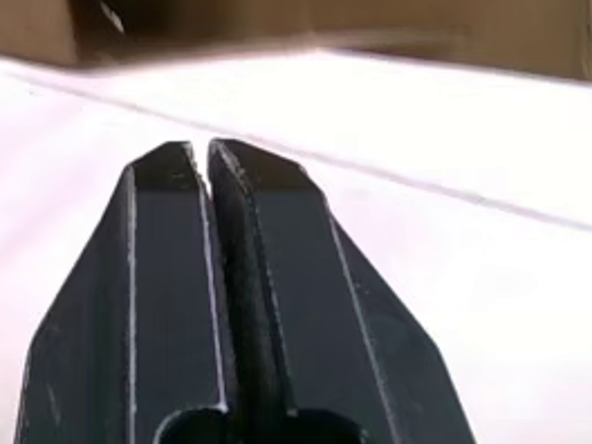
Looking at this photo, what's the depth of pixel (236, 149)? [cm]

8.6

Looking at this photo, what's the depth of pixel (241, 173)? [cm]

8.2

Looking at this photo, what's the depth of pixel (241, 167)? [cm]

8.2

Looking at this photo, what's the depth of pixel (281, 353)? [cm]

6.6

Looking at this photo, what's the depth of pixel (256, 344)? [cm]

6.8

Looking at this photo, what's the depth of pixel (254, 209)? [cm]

7.7

